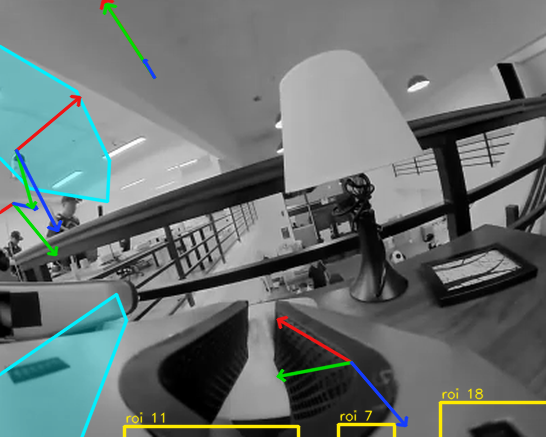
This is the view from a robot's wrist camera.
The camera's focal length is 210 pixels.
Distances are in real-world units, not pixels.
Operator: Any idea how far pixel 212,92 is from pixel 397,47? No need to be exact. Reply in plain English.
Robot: Roughly 3.8 m.
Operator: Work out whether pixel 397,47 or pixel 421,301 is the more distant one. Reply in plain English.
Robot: The farther one is pixel 397,47.
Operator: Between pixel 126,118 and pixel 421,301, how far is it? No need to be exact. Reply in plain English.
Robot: Best guess: 4.8 m.
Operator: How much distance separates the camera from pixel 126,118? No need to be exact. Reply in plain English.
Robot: I'd say 3.3 m.
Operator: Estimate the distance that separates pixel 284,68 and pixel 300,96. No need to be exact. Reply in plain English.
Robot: They're about 4.1 m apart.
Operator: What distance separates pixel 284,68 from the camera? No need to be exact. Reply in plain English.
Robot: Approximately 3.4 m.
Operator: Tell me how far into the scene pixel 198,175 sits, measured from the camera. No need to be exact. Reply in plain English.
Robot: Looks like 4.6 m.
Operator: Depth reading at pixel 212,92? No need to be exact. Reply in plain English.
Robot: It's roughly 3.5 m from the lens.
